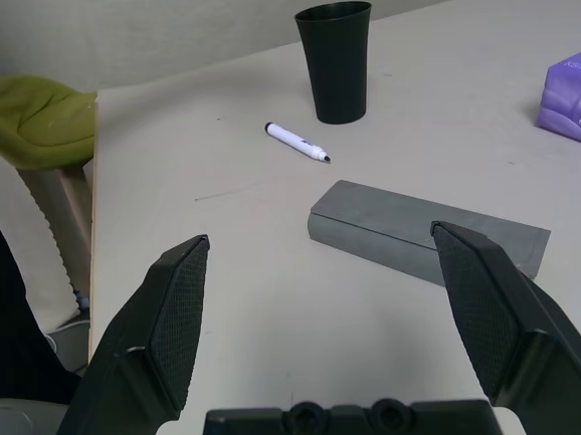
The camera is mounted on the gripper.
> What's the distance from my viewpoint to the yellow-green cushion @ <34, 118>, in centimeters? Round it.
90 cm.
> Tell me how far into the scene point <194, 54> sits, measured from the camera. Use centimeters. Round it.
116 cm.
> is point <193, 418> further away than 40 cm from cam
No.
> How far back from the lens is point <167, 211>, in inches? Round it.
15 in.
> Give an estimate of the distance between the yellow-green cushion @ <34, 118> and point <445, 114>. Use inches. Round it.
35 in.
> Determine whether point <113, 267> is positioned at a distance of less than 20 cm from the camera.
No.
